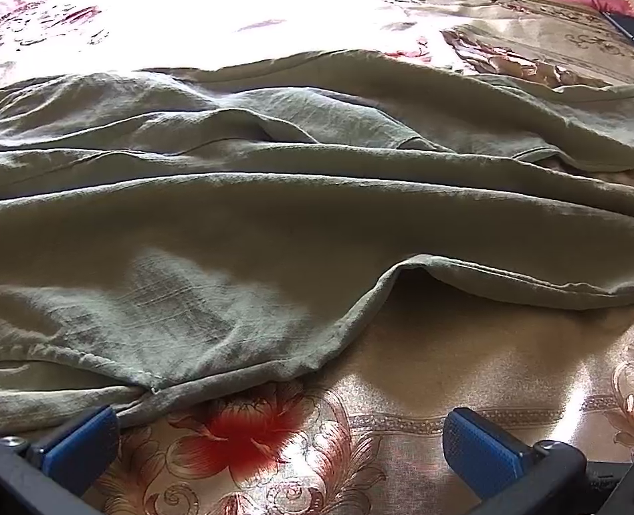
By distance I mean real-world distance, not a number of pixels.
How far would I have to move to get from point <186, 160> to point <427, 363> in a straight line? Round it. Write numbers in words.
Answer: Sixteen centimetres.
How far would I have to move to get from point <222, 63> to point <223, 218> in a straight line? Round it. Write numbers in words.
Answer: Twenty-eight centimetres.
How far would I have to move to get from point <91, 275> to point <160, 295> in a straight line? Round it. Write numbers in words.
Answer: Four centimetres.
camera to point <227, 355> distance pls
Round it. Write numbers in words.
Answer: Nineteen centimetres.
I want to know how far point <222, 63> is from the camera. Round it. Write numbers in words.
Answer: Forty-five centimetres.
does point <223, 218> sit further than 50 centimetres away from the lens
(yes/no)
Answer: No.
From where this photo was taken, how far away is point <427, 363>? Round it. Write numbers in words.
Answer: Twenty-one centimetres.
